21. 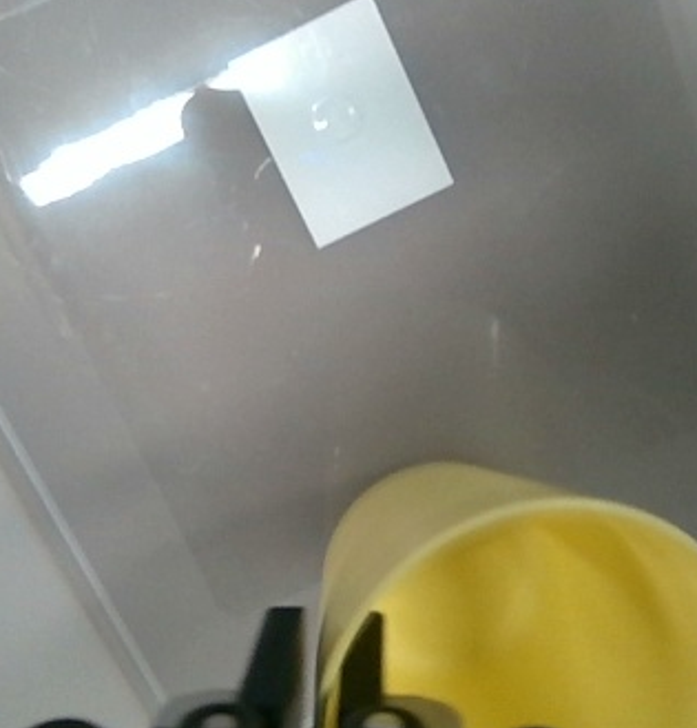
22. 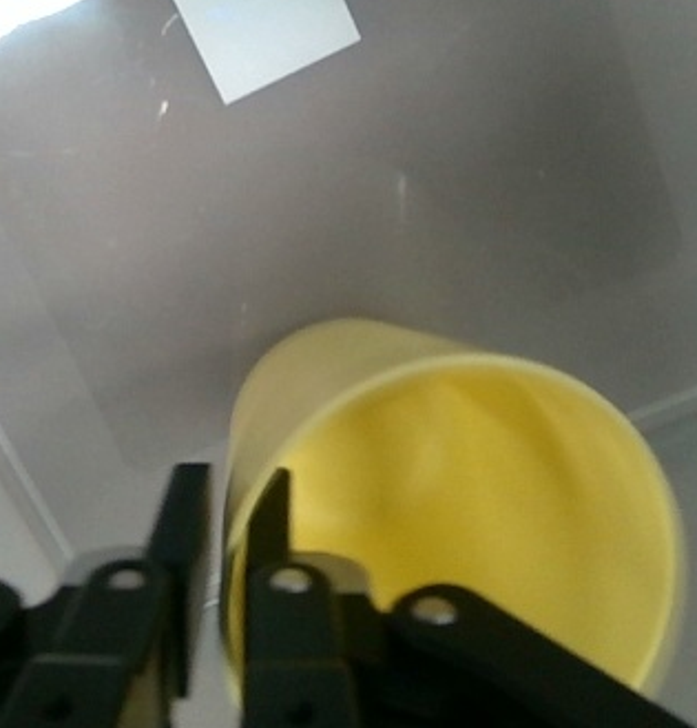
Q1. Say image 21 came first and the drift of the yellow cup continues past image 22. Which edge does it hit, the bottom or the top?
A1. the top

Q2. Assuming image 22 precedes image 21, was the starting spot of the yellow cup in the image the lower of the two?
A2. no

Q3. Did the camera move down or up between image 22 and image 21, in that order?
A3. up

